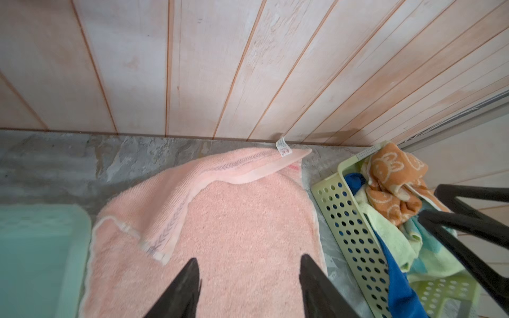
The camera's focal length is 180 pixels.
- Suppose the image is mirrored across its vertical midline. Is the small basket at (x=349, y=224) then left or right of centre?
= left
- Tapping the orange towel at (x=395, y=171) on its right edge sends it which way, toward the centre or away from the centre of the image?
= toward the centre
